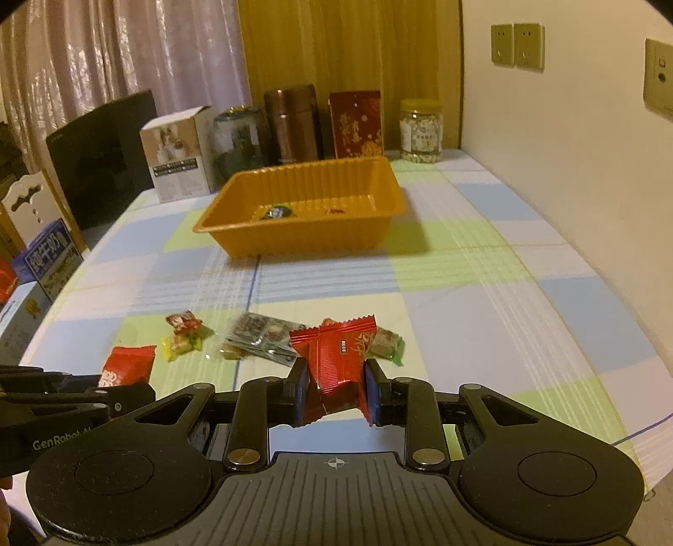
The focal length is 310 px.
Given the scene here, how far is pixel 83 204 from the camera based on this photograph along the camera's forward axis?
2.475 feet

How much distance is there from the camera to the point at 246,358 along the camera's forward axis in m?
0.291

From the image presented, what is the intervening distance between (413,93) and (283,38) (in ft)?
1.068

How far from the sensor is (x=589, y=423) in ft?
0.623

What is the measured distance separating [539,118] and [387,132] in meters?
0.384

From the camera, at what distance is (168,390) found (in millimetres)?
263

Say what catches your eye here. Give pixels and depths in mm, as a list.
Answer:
- red foil candy (335,357): 138 mm

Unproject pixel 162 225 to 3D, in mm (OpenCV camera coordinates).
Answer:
(-337, -124, 529)

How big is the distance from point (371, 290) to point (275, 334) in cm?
12.3

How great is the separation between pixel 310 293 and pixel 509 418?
0.294 metres

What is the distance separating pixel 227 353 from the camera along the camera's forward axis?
290 millimetres

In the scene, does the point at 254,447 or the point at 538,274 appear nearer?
the point at 254,447

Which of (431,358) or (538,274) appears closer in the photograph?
(431,358)

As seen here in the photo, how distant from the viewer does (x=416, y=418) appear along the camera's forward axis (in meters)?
0.072

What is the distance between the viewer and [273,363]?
28.3cm

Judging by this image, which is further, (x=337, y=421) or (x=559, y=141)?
(x=559, y=141)

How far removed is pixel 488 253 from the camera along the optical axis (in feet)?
1.251

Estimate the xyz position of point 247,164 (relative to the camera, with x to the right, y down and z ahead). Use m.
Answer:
(-0.191, -0.264, 0.603)
